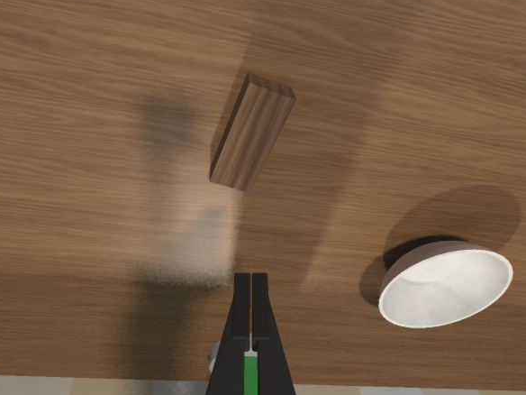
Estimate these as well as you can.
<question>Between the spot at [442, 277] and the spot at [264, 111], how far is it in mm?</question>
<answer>roughly 264 millimetres</answer>
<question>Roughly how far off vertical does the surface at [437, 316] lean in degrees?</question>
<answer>roughly 25 deg</answer>
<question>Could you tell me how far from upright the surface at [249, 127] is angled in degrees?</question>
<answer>roughly 90 deg</answer>
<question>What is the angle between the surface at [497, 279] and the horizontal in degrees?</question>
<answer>roughly 65 deg</answer>
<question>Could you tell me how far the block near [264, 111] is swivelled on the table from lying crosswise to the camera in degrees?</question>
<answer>roughly 67 deg</answer>
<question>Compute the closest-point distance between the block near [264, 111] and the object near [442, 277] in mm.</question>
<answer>roughly 147 millimetres</answer>
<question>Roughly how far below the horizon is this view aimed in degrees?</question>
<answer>roughly 50 deg</answer>
